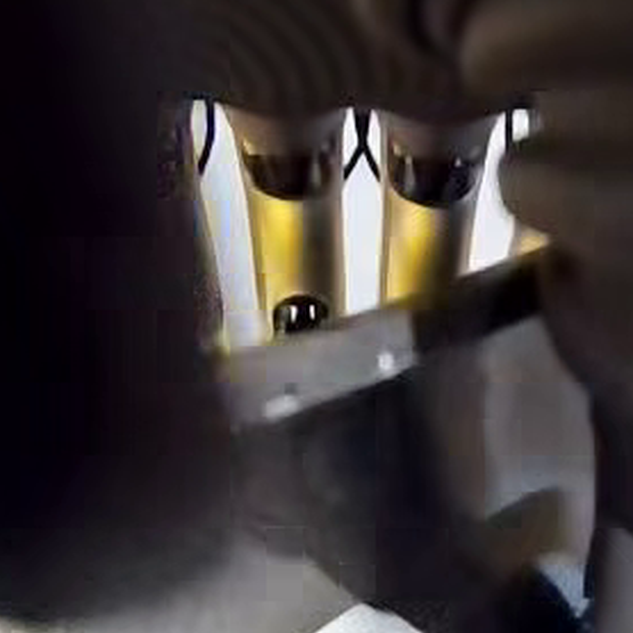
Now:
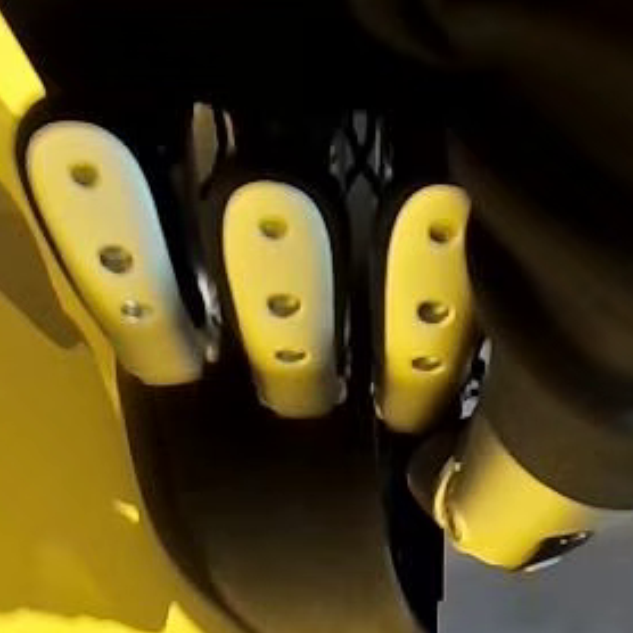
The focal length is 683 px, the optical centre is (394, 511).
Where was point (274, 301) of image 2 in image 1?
moved
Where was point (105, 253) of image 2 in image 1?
moved
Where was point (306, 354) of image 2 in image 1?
moved
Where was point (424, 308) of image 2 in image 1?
moved
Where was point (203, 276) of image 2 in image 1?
moved
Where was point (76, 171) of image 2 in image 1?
moved
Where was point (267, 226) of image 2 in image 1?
moved
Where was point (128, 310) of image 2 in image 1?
moved
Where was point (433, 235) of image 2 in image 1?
moved
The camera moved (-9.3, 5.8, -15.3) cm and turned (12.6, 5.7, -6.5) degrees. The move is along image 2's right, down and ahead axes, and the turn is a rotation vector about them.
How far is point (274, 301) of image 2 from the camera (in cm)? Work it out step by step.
In image 1: it moved, so can't triangulate
Estimated depth ≈ 8.6 cm
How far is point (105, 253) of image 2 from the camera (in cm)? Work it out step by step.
In image 1: it moved, so can't triangulate
Estimated depth ≈ 8.0 cm
